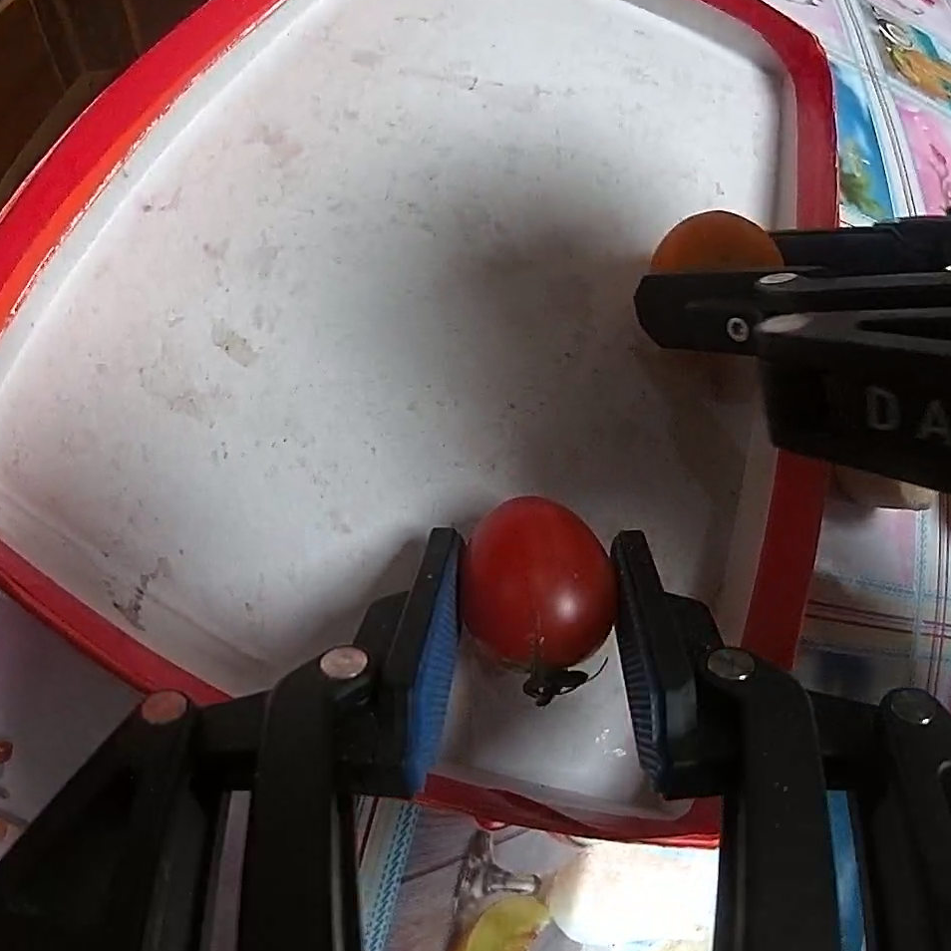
(1) If a curtain were drawn across the photo starting from the right edge, would the red-rimmed white tray at pixel 308,301 be hidden before the centre is? Format: JSON
Solution: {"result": "no"}
(2) If I flick the red-rimmed white tray at pixel 308,301 sideways toward whichever left-or-right border of the image is farthest, does it go left or right? Format: JSON
Solution: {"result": "right"}
